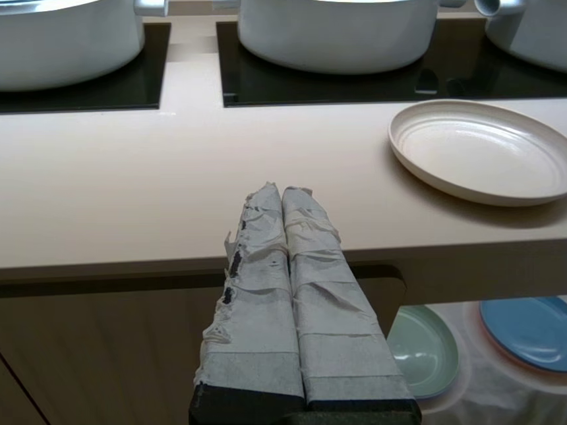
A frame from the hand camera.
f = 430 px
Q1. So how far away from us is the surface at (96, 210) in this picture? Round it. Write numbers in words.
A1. forty centimetres

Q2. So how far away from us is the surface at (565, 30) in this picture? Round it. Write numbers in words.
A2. sixty-seven centimetres

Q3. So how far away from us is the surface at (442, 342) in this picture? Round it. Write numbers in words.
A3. eighty centimetres

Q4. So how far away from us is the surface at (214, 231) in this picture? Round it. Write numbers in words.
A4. thirty-nine centimetres

